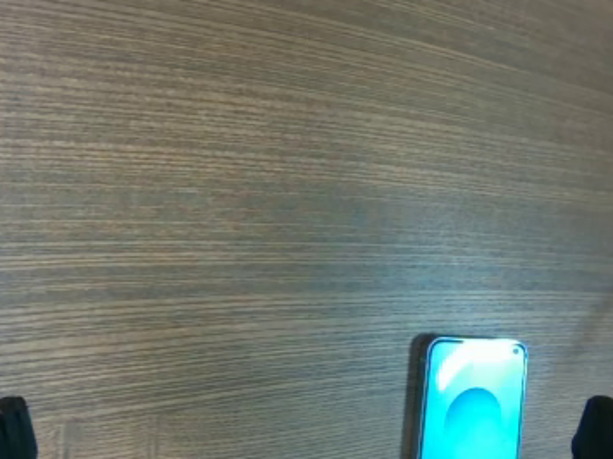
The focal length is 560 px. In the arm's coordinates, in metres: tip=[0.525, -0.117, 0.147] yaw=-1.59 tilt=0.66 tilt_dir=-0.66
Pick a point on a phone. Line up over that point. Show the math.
Phone: at (474, 367)
Going straight down, the gripper lands at: (148, 327)
Error right in the image ≈ 0.175 m
Error up in the image ≈ -0.027 m
Image right, in the arm's axes = (cos(yaw), sin(yaw)) = (cos(-1.59), sin(-1.59)) = (-0.019, -1.000)
Image up, in the arm's axes = (-sin(yaw), cos(yaw)) = (1.000, -0.019)
Move = error right · image right + error up · image up = 0.175 · (-0.019, -1.000) + (-0.027) · (1.000, -0.019) = (-0.030, -0.174) m
Goal = tip + move = (0.525, -0.117) + (-0.030, -0.174) = (0.495, -0.291) m
Distance to move = √((-0.030)² + (-0.174)²) = 0.177 m
Already lined up (within 0.02 m)? 0.177 ≥ 0.02, so no
